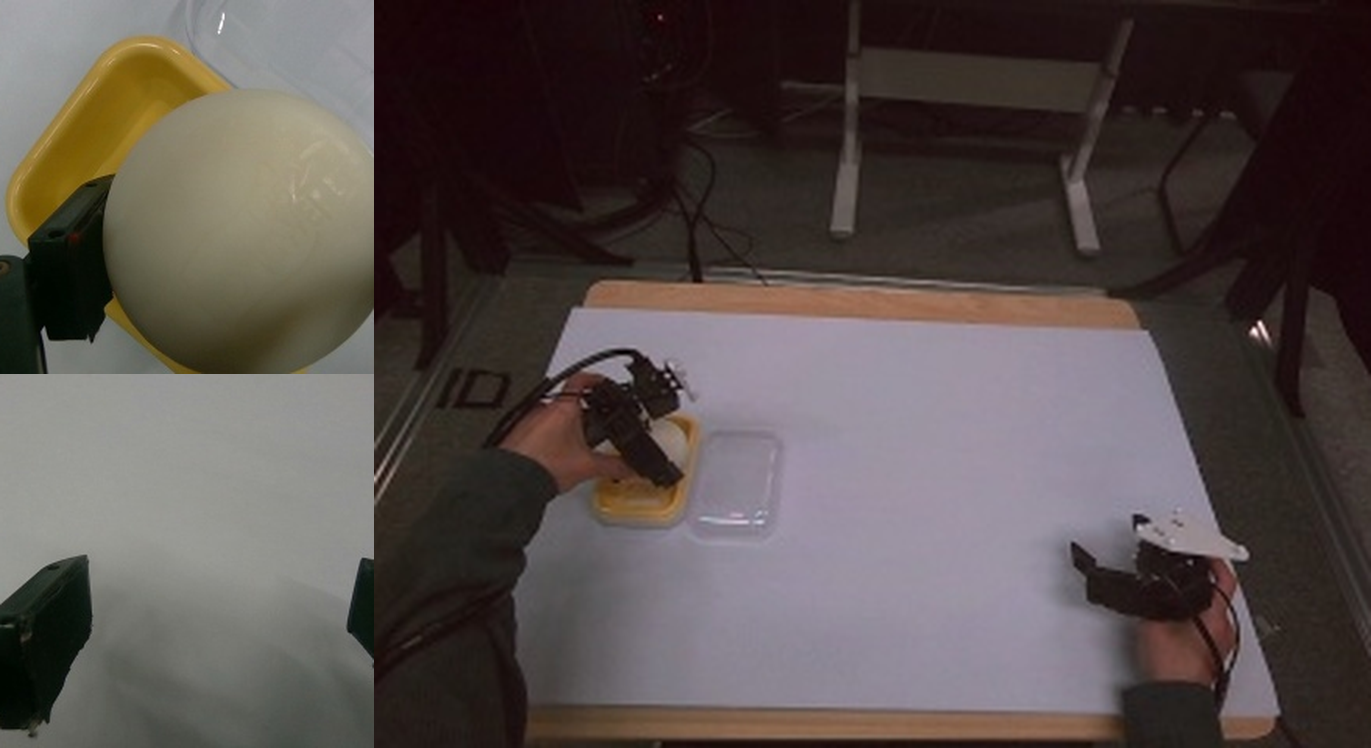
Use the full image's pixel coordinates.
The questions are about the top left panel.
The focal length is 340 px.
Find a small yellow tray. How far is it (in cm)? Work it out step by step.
Location: (87, 124)
Opposite edges: (6, 192), (188, 53)
Size in pixels = sqrt((188 - 6)^2 + (192 - 53)^2) = 229 px
Physical size ≈ 8.7 cm
Distance = focal length * physical size / size in pixels = 340 * 8.7 / 229 = 12.9 cm
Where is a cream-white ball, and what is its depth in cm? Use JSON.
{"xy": [251, 234], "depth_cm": 6.8}
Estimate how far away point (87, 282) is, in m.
0.074
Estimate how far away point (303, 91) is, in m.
0.149
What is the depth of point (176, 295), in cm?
7.1
